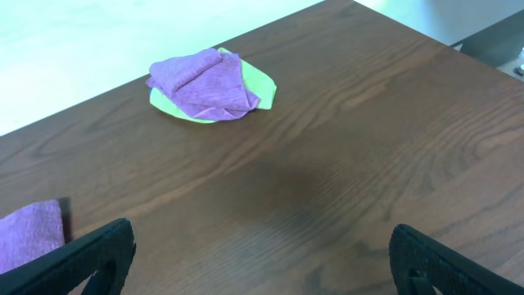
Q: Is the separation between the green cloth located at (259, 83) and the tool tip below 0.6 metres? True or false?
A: true
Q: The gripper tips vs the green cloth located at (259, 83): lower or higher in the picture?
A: lower
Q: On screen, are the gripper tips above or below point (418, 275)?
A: above
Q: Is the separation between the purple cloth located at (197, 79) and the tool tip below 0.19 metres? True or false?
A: false
